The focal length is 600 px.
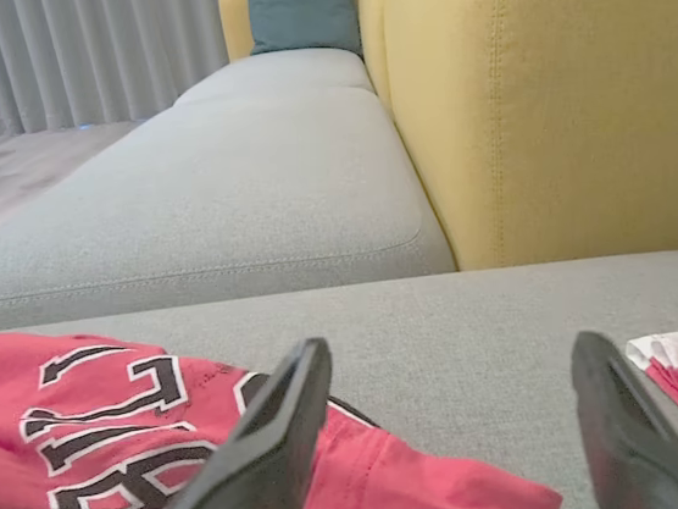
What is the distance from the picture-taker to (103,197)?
796 mm

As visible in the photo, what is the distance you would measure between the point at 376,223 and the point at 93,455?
48.2 centimetres

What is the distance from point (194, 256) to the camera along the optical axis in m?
0.645

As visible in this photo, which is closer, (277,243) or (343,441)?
(343,441)

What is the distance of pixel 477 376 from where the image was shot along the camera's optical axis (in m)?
0.306

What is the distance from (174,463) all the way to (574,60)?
45.1cm

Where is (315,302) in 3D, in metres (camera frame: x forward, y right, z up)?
(0.432, -0.016, -0.034)

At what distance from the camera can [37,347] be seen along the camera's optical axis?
28.7 cm

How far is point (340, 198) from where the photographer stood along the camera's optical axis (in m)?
0.722

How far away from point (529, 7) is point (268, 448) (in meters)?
0.498

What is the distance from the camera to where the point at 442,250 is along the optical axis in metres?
0.669

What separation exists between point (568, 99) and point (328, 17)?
7.593 ft

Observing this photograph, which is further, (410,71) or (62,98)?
(62,98)

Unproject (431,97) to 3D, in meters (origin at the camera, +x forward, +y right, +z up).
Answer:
(0.748, 0.114, 0.192)

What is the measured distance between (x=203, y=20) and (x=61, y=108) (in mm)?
951

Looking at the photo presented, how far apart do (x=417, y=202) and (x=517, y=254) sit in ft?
0.626

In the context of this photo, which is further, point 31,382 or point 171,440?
point 31,382

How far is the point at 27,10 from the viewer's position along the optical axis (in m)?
3.564

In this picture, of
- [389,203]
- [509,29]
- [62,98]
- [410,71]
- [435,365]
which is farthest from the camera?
[62,98]

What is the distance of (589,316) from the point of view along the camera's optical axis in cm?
35.0

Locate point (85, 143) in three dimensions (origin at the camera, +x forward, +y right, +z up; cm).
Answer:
(331.2, -124.4, 54.4)

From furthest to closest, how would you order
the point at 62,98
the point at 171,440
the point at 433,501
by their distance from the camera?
the point at 62,98, the point at 171,440, the point at 433,501

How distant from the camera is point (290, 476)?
0.087 metres
